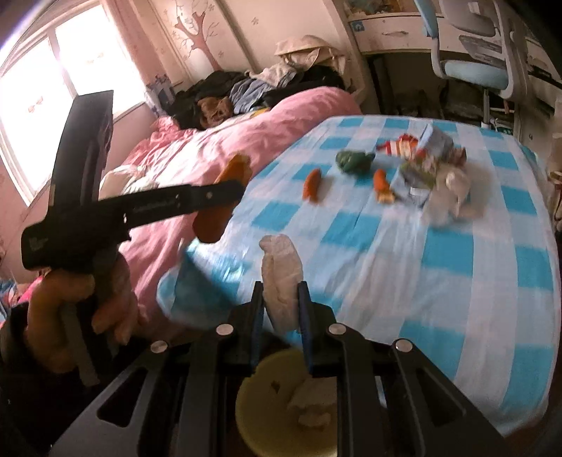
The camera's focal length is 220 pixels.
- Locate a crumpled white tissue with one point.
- <282, 278>
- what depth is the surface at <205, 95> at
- The camera is 105.0cm from the surface at <205, 95>.
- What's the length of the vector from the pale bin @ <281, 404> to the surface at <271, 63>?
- It's about 151.1cm.
